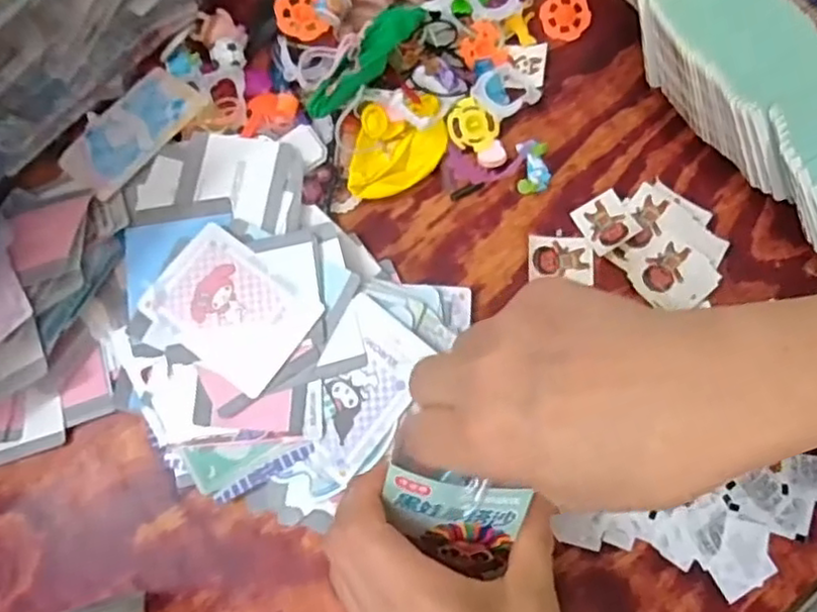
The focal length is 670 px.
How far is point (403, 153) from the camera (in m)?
0.403
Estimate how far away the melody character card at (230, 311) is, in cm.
38.1
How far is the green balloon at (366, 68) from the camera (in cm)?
39.9
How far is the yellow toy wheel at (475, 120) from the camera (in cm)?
41.4
